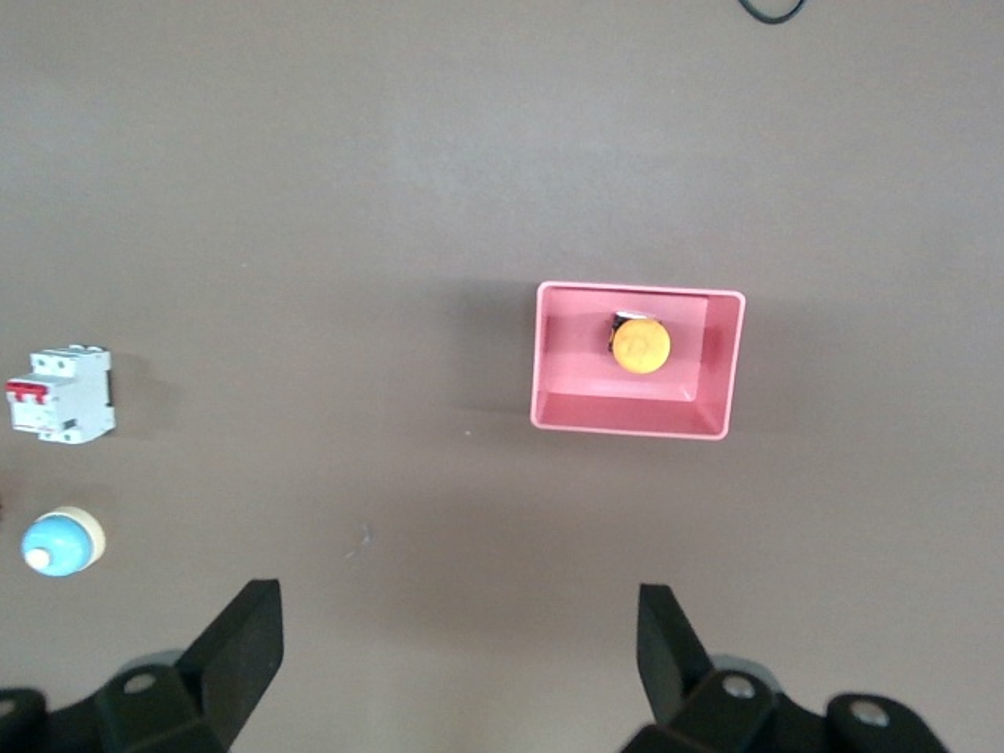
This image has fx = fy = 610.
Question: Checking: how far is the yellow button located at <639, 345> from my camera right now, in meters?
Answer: Approx. 0.418 m.

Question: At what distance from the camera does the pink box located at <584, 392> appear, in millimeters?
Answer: Approx. 511 mm.

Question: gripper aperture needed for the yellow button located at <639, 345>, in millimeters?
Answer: Approx. 39 mm.

